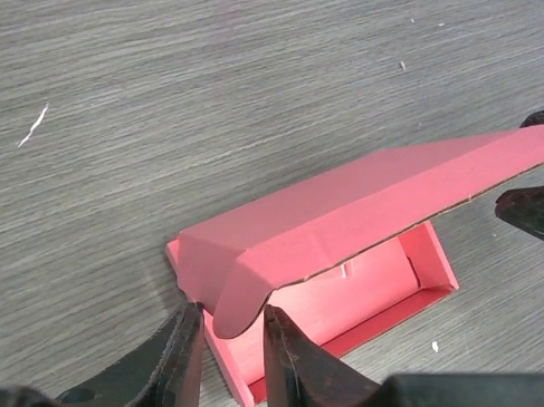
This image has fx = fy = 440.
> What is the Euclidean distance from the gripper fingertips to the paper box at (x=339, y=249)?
Distance is 5.2 centimetres.
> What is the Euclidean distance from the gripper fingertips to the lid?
Distance is 4.3 centimetres.
